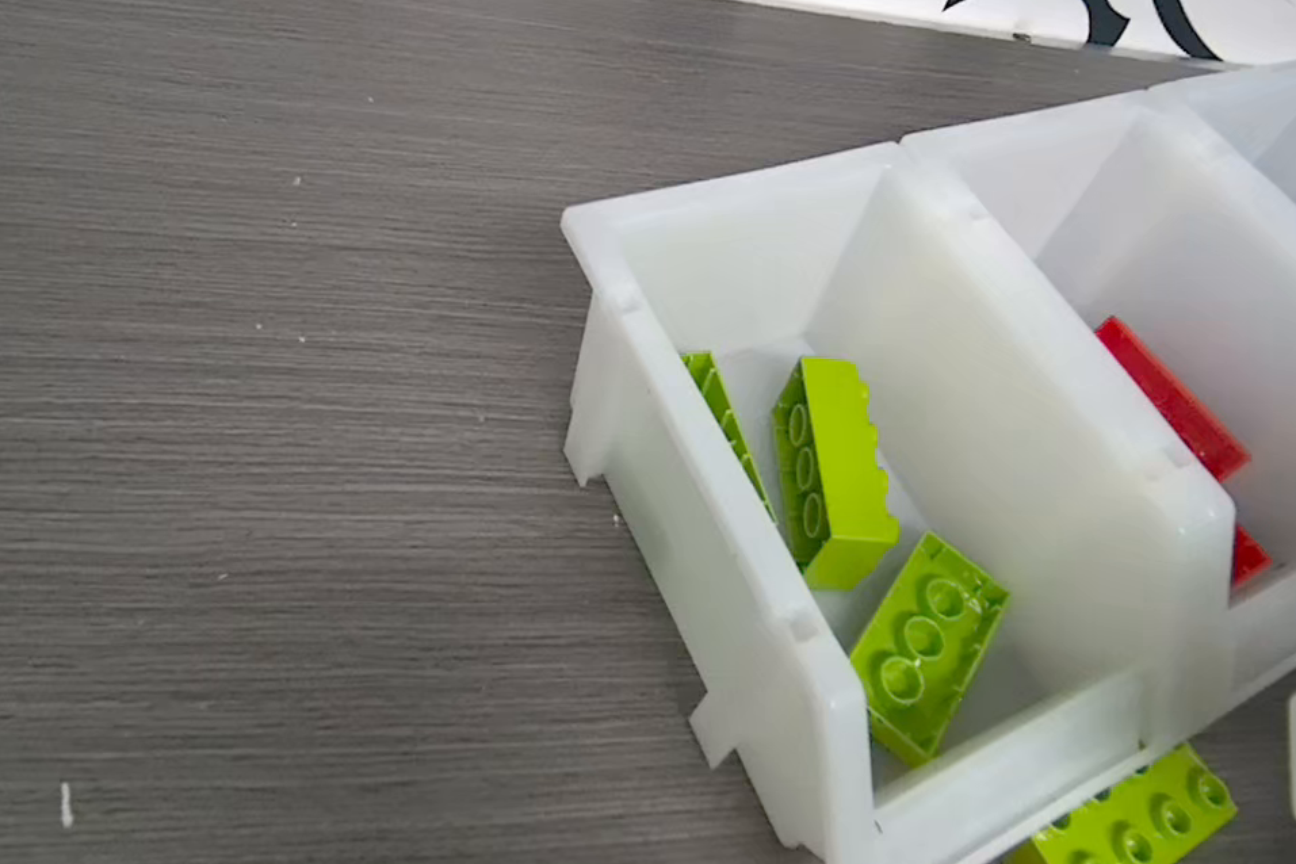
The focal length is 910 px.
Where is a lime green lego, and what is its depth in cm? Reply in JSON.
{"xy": [845, 526], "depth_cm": 26.7}
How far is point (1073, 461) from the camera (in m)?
0.253
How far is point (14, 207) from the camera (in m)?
0.321
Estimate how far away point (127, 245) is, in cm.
32.1
